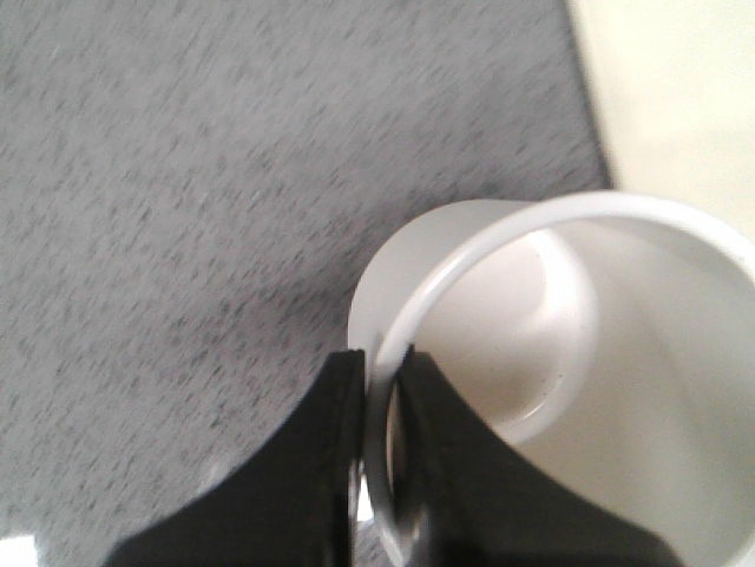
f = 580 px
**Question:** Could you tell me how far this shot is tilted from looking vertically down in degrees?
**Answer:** 7 degrees

